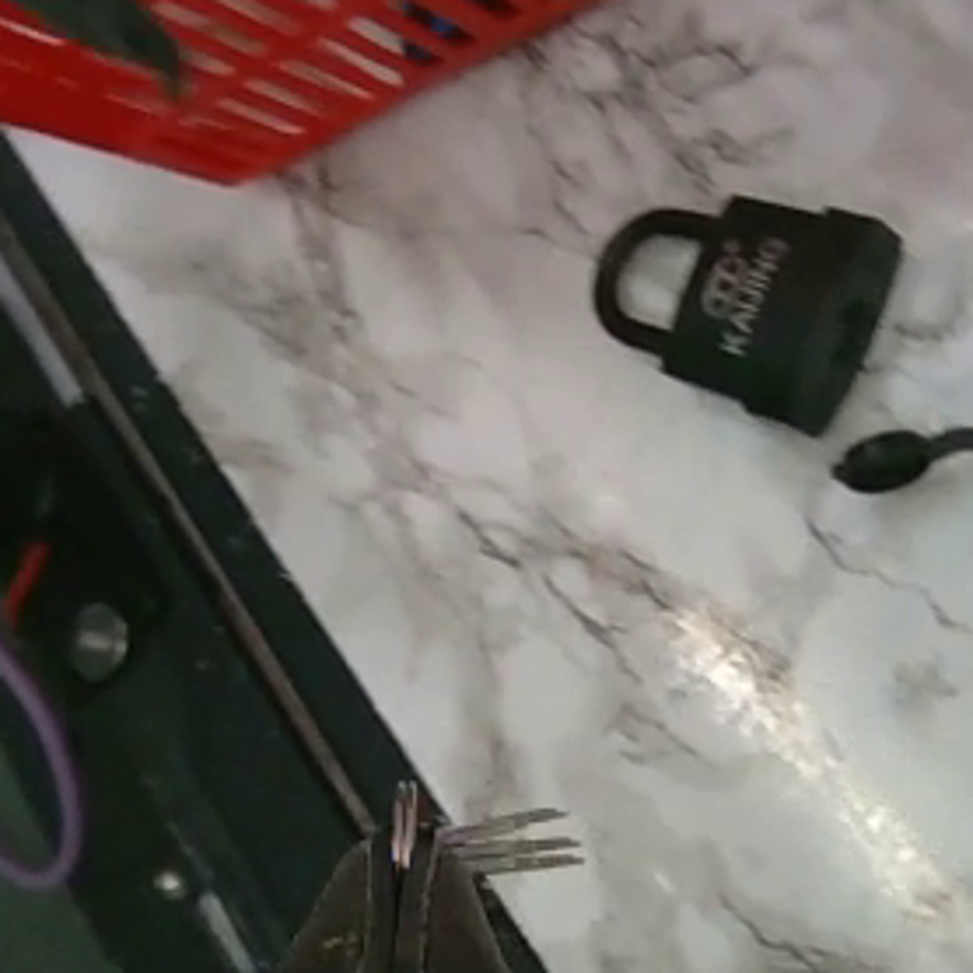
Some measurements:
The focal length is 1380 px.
Measured side to side, is the black padlock larger than 2.3 centimeters?
Options: Yes | No
Yes
How far back from the lens is the black padlock?
Options: 24.7 centimeters | 35.8 centimeters
35.8 centimeters
